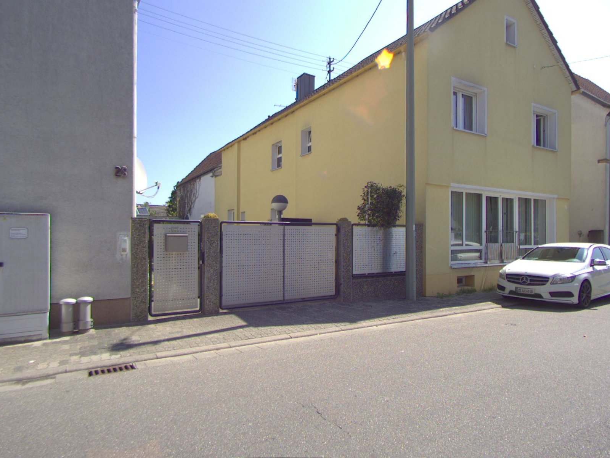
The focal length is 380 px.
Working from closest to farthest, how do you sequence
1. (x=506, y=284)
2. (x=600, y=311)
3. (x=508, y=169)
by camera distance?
(x=600, y=311)
(x=506, y=284)
(x=508, y=169)

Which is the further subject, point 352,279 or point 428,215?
point 428,215

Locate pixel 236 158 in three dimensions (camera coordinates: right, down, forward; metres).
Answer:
(-3.82, -3.79, 20.74)

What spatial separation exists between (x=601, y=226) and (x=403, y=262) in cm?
1195

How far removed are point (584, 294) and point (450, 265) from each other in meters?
2.97

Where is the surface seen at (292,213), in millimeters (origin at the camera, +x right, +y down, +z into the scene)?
(-563, -650, 15896)

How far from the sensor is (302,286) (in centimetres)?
813

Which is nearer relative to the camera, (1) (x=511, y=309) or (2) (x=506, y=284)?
(1) (x=511, y=309)

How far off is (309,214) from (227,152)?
966 cm

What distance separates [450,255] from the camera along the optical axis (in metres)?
11.3

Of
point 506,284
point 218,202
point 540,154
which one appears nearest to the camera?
point 506,284

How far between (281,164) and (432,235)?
8339mm

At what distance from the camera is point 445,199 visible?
34.5 feet

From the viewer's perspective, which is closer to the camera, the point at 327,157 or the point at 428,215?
the point at 428,215

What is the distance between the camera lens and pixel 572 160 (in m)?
17.0

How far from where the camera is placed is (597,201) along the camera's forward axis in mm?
16240

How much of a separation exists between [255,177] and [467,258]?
1103cm

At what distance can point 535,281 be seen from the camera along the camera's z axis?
29.1ft

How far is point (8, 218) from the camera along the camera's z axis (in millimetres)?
4984

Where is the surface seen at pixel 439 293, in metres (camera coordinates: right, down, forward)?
(3.47, 1.60, 9.86)

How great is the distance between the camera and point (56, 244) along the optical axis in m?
5.61

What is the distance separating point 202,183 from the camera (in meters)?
26.3

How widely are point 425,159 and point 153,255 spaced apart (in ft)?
23.4
